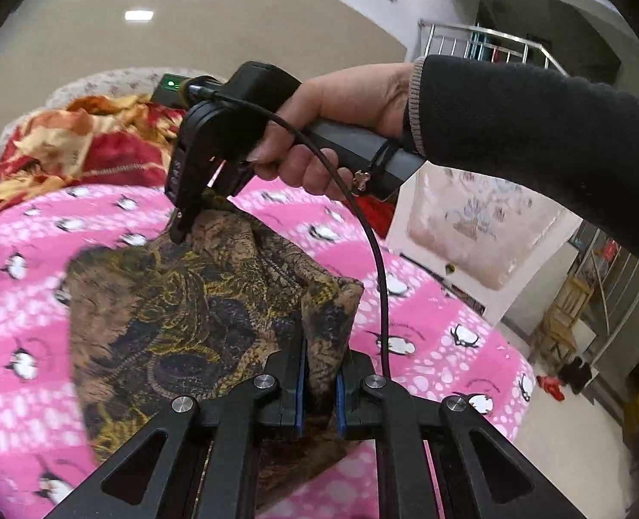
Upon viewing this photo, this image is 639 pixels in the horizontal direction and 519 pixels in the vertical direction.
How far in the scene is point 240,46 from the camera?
996mm

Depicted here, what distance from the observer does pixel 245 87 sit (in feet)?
0.395

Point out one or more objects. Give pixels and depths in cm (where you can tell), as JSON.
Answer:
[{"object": "small brown garment", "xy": [178, 318]}, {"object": "wooden chair", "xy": [565, 318]}, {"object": "pink penguin blanket", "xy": [428, 344], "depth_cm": 32.0}]

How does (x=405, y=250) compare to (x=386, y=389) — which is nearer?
(x=386, y=389)

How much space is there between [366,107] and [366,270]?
11.50 inches

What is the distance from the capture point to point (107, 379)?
0.401 feet

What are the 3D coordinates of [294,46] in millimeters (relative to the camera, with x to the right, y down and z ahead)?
(-148, -1284, 1207)

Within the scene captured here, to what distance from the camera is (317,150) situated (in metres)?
0.139

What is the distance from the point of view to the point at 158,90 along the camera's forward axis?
133mm

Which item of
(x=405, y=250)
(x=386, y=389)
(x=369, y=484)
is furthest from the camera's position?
(x=405, y=250)

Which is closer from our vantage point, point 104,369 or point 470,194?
point 104,369

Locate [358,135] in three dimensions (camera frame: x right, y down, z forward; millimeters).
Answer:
(23, -73, 143)

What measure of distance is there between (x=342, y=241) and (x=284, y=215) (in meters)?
0.112

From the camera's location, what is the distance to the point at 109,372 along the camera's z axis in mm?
127

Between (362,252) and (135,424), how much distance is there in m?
0.395

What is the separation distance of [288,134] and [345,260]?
28.4 centimetres

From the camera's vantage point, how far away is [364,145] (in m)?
0.140

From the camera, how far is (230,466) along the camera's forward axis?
43 millimetres
